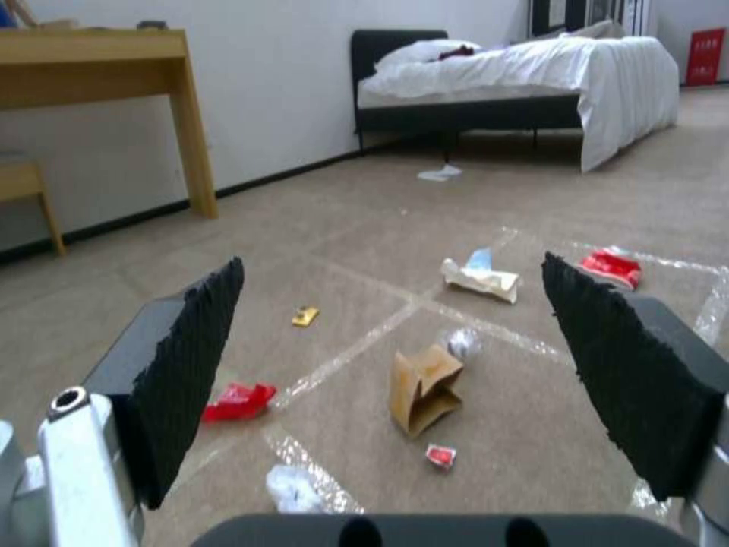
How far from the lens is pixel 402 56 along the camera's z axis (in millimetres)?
3258

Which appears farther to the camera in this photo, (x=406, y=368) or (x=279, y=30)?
(x=279, y=30)

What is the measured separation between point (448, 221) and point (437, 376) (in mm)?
1040

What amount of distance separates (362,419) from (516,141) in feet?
9.784

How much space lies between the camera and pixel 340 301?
45.36 inches

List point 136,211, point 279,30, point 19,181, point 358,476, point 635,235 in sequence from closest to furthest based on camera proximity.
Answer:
point 358,476
point 635,235
point 19,181
point 136,211
point 279,30

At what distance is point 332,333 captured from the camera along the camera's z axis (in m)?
1.008

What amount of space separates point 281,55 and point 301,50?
0.199 metres

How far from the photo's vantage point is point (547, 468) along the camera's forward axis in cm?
59.5

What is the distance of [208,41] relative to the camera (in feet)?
8.110

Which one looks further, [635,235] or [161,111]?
[161,111]

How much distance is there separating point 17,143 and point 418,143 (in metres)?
2.972

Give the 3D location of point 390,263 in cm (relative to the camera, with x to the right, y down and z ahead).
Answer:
(9.1, -2.4, 136.2)

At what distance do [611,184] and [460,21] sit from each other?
10.169ft

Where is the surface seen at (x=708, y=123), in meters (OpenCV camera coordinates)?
(2.636, -0.856, 2.849)

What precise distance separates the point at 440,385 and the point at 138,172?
231.7cm

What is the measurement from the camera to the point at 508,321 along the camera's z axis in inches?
37.51

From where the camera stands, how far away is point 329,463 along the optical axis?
0.655m

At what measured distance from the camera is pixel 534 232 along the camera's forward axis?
56.36 inches

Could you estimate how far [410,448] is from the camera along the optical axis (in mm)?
659

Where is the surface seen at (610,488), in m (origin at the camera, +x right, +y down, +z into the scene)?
(0.368, 0.246, 0.553)

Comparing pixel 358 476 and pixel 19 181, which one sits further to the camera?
pixel 19 181

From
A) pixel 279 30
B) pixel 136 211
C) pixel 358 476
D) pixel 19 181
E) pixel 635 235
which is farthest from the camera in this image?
pixel 279 30
